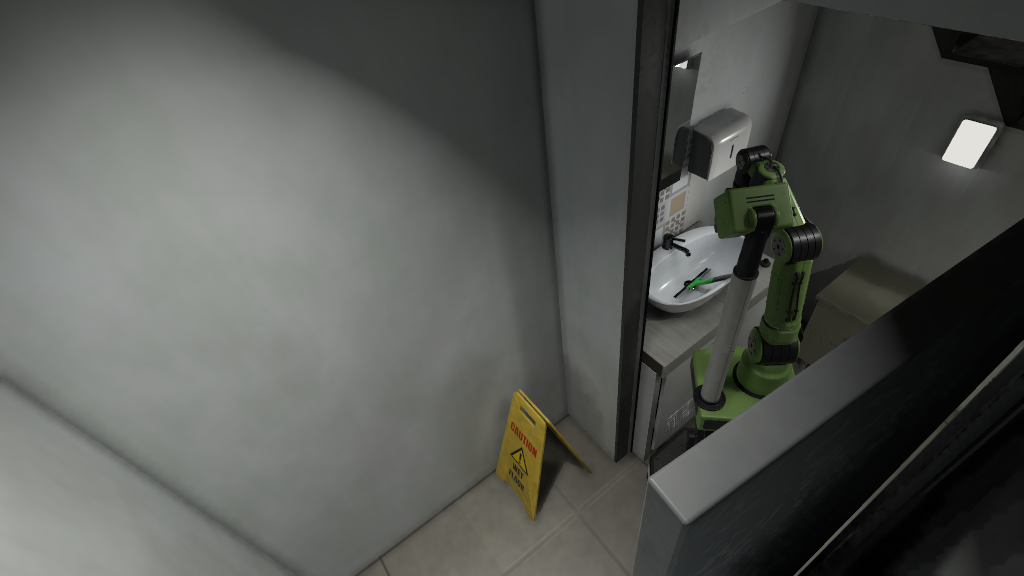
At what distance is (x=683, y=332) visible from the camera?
1.854m

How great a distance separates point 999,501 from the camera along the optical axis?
0.423 metres

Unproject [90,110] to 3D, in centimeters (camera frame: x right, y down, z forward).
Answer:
(-70.6, -29.7, 82.6)

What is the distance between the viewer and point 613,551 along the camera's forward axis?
2087 millimetres

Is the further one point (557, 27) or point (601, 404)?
point (601, 404)

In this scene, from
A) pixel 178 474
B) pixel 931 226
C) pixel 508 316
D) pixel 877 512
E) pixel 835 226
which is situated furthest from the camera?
pixel 835 226

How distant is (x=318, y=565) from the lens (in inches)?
76.54

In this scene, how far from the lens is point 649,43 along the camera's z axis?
1.019 m

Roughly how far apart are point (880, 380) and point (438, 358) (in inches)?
58.31

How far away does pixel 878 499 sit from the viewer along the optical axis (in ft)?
3.924

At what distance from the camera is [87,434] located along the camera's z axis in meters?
1.115

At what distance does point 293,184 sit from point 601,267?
0.921m

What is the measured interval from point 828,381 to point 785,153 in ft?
8.017

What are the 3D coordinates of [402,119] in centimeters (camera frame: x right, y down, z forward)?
(-25.9, -39.8, 116.5)

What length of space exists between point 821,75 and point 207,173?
2.305m

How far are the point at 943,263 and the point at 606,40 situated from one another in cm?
192.2

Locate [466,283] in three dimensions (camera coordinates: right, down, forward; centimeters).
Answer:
(-14.7, -1.5, 159.4)

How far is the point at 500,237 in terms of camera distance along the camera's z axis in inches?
62.01

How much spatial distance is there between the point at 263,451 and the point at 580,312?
1.139 metres

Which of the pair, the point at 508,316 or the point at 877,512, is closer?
the point at 877,512

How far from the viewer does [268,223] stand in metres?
1.106

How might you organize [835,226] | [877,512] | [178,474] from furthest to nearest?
[835,226] → [178,474] → [877,512]

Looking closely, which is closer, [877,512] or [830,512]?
[830,512]
